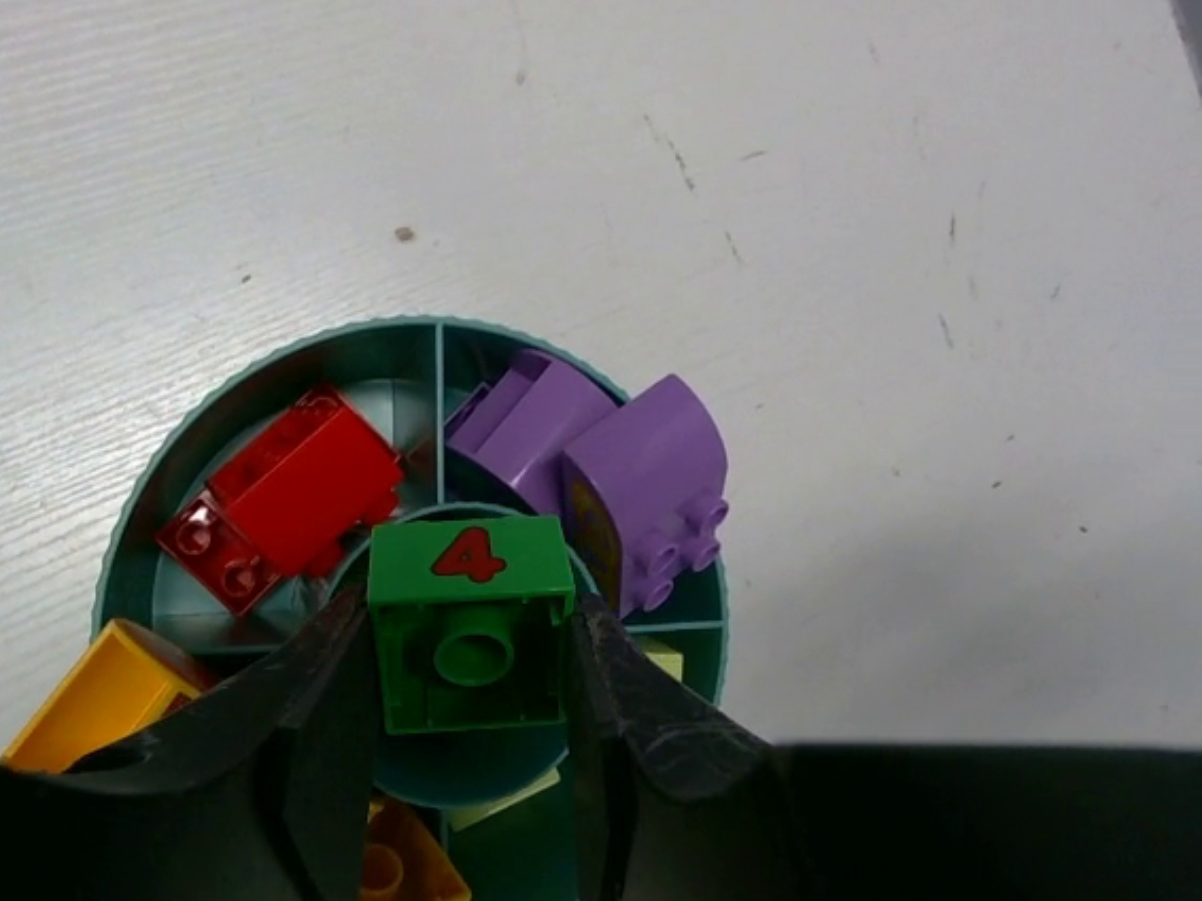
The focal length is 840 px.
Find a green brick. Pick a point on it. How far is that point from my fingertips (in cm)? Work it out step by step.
Where the fingertips would meet: pixel (476, 609), depth ≈ 14.9 cm
Green brick: pixel (472, 604), depth ≈ 13.3 cm
Forward = object depth − fingertip depth = 13.3 − 14.9 = -1.6 cm
Right of the fingertips ≈ 0.0 cm
Down from the fingertips ≈ -0.3 cm
Distance = √(forward² + right² + down²) = √((-1.6)² + 0.0² + (-0.3)²) = 1.6 cm
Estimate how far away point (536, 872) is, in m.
0.209
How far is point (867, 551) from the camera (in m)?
0.336
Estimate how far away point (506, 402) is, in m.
0.203
